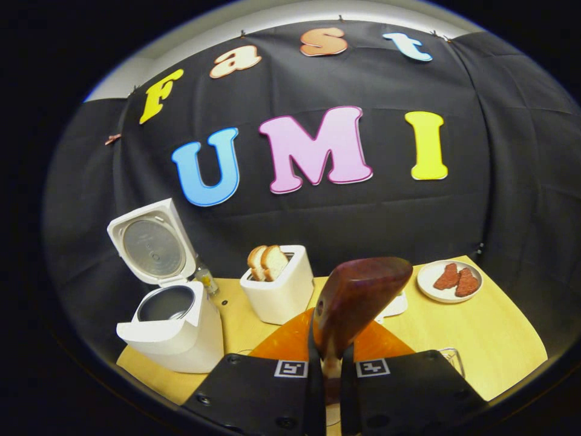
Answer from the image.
Q: Which lies at a shorter distance from the camera: the spot at pixel <391, 261> or the spot at pixel <190, 212>? Reply in plain English.
A: Of the spot at pixel <391, 261> and the spot at pixel <190, 212>, the camera is closer to the spot at pixel <391, 261>.
Q: distance between the spot at pixel <280, 240> and the spot at pixel <391, 261>? Use inches. Reply in plain English.
A: The 3D distance between the spot at pixel <280, 240> and the spot at pixel <391, 261> comes to 27.2 inches.
Q: depth from camera for the spot at pixel <280, 240>
Use inches. Reply in plain English.
A: Measured from the camera, the spot at pixel <280, 240> is 29.4 inches away.
Q: Checking: how far is the spot at pixel <471, 232> from my camera right now? Use inches. Reply in plain English.
A: The image puts the spot at pixel <471, 232> at a depth of 23.2 inches.
Q: Estimate how far from the lens the spot at pixel <267, 109> is. Use inches. Reply in plain English.
A: From where the picture was taken, the spot at pixel <267, 109> is about 24.0 inches away.
Q: I'd like the distance from the camera to the spot at pixel <374, 211>. Use inches. Reply in plain English.
A: In this image, the depth of the spot at pixel <374, 211> is roughly 25.6 inches.
Q: Find the depth of the spot at pixel <278, 191>. Use inches. Reply in plain English.
A: In camera coordinates, the spot at pixel <278, 191> has a depth of 27.3 inches.
